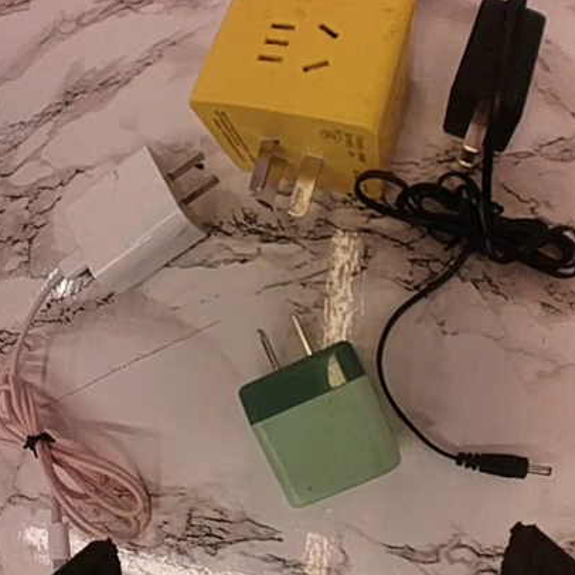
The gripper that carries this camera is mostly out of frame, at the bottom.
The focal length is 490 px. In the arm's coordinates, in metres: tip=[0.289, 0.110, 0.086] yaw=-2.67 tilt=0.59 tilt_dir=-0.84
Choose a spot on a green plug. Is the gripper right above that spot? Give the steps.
Green plug: at (316, 415)
Where the gripper would land: (333, 504)
Offset right in the image: about -0.004 m
Offset up in the image: about 0.029 m
Image right, in the arm's axes = (cos(yaw), sin(yaw)) = (cos(-2.67), sin(-2.67)) = (-0.891, -0.454)
Image up, in the arm's axes = (-sin(yaw), cos(yaw)) = (0.454, -0.891)
Move = offset right * image right + offset up * image up = -0.004 * (-0.891, -0.454) + 0.029 * (0.454, -0.891) = (0.017, -0.024) m
Target = tip + move = (0.289, 0.110) + (0.017, -0.024) = (0.306, 0.086) m
Distance to move = sqrt(0.017^2 + (-0.024)^2) = 0.029 m
Lined up (within 0.02 m)? 0.029 >= 0.02, so no
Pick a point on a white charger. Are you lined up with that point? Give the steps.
White charger: at (131, 224)
Where the gripper would land: (333, 504)
Offset right in the image: about -0.071 m
Offset up in the image: about 0.096 m
Image right, in the arm's axes = (cos(yaw), sin(yaw)) = (cos(-2.67), sin(-2.67)) = (-0.891, -0.454)
Image up, in the arm's axes = (-sin(yaw), cos(yaw)) = (0.454, -0.891)
Move = offset right * image right + offset up * image up = -0.071 * (-0.891, -0.454) + 0.096 * (0.454, -0.891) = (0.107, -0.053) m
Target = tip + move = (0.289, 0.110) + (0.107, -0.053) = (0.396, 0.057) m
Distance to move = sqrt(0.107^2 + (-0.053)^2) = 0.119 m
Lined up (within 0.02 m)? 0.119 >= 0.02, so no
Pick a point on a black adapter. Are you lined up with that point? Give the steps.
Black adapter: at (496, 71)
Where the gripper would land: (333, 504)
Offset right in the image: about 0.061 m
Offset up in the image: about 0.141 m
Image right, in the arm's axes = (cos(yaw), sin(yaw)) = (cos(-2.67), sin(-2.67)) = (-0.891, -0.454)
Image up, in the arm's axes = (-sin(yaw), cos(yaw)) = (0.454, -0.891)
Move = offset right * image right + offset up * image up = 0.061 * (-0.891, -0.454) + 0.141 * (0.454, -0.891) = (0.010, -0.153) m
Target = tip + move = (0.289, 0.110) + (0.010, -0.153) = (0.299, -0.043) m
Distance to move = sqrt(0.010^2 + (-0.153)^2) = 0.153 m
Lined up (within 0.02 m)? 0.153 >= 0.02, so no
